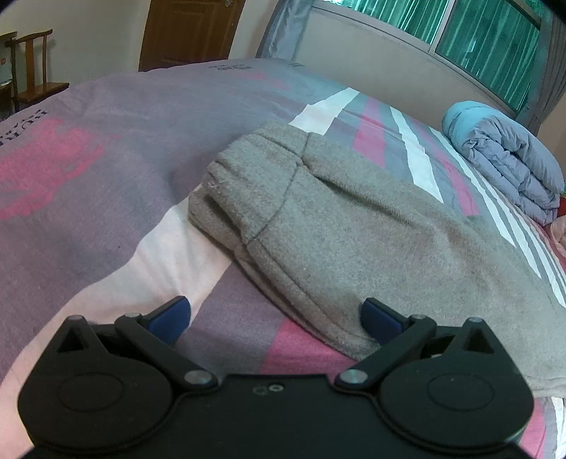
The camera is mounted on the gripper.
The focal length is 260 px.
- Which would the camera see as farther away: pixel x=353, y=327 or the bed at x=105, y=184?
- the bed at x=105, y=184
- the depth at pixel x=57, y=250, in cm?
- ~11.2cm
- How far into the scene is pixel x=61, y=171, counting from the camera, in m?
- ~0.153m
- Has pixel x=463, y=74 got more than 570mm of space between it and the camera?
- yes
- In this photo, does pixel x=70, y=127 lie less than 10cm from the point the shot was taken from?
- no
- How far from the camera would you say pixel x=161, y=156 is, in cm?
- ~20.2cm
